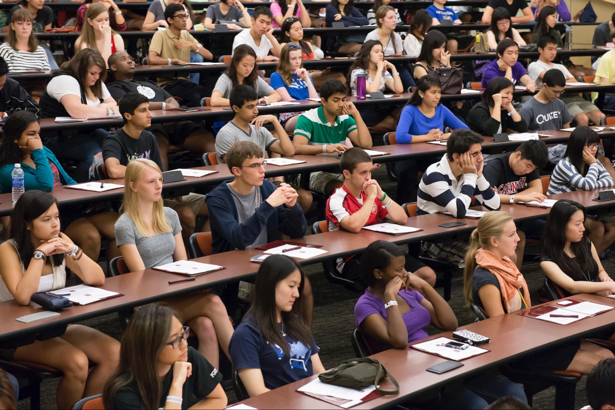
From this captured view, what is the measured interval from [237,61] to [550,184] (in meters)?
2.67

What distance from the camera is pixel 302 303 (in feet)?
9.61

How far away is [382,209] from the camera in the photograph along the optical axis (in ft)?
14.1

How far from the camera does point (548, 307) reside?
335 cm

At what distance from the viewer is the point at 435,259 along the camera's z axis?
14.2 feet

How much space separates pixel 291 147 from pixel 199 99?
5.44ft

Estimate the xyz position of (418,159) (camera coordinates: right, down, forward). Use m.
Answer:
(0.86, -0.36, 5.55)

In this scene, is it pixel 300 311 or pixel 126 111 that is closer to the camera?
pixel 300 311

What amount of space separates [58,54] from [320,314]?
4.90m

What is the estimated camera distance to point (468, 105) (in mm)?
7156

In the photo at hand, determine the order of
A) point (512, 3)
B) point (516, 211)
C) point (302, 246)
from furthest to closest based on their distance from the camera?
point (512, 3) → point (516, 211) → point (302, 246)

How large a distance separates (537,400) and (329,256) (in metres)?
1.32

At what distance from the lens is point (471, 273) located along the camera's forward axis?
355 cm

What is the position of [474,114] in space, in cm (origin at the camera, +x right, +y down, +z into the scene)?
(141, -76, 600)

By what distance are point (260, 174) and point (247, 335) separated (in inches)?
54.0

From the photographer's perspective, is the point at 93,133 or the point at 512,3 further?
the point at 512,3

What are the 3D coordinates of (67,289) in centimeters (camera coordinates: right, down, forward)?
(-108, 38, 321)

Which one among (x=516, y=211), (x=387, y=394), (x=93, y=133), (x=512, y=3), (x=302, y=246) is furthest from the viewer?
(x=512, y=3)

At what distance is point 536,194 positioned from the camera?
184 inches

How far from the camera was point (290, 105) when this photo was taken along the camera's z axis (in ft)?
19.5

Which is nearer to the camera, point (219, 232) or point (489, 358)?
point (489, 358)

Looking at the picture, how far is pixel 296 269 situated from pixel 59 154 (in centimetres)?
293

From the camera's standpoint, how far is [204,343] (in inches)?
131
